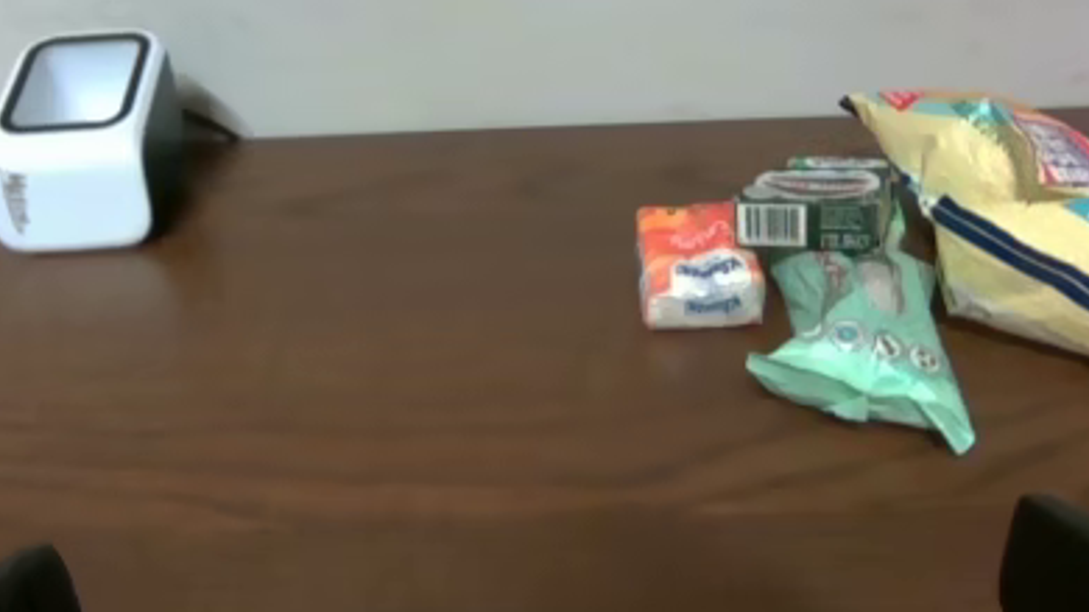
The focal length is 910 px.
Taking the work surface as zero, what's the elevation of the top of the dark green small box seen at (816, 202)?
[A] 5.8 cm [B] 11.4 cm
A
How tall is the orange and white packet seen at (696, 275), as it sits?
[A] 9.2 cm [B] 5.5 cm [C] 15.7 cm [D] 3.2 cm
D
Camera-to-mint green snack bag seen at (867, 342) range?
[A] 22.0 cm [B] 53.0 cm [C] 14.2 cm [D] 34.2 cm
D
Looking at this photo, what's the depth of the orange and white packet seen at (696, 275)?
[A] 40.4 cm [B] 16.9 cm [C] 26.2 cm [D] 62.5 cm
A
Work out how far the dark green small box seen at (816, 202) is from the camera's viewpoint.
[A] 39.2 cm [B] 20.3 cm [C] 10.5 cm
A
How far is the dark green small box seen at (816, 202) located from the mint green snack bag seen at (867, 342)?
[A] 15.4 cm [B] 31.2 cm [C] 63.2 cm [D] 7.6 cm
D
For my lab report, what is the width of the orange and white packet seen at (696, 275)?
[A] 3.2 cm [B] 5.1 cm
B
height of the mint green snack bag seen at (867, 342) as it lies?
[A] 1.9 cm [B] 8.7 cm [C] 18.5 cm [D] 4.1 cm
D
